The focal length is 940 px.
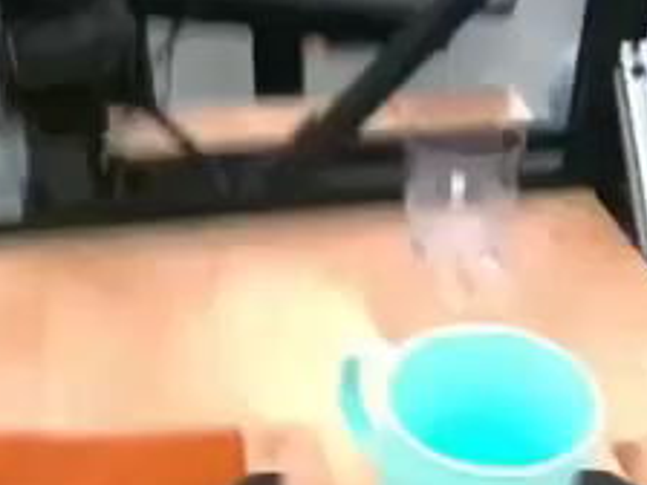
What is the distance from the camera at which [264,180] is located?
0.647 metres

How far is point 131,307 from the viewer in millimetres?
552

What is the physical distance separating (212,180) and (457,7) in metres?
0.196

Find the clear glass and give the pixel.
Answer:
(460,220)

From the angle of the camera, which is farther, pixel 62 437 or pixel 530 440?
pixel 62 437

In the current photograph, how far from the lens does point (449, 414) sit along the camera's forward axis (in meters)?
0.387

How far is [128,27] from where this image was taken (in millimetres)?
572

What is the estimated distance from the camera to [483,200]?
583 millimetres

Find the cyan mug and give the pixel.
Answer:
(472, 454)

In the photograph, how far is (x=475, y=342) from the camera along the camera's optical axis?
1.272ft

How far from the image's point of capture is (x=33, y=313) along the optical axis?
21.56 inches

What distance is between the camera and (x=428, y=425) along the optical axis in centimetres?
38.3

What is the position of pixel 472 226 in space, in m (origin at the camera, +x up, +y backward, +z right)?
(0.009, -0.587, 0.093)

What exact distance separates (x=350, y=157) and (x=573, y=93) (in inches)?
6.32

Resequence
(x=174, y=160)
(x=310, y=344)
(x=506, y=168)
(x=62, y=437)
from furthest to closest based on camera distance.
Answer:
(x=174, y=160) > (x=506, y=168) > (x=310, y=344) > (x=62, y=437)

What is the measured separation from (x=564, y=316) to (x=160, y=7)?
469mm

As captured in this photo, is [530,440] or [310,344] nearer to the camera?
[530,440]

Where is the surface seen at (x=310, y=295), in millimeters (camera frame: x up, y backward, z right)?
(-33, -564, -7)

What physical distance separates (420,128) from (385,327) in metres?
0.228
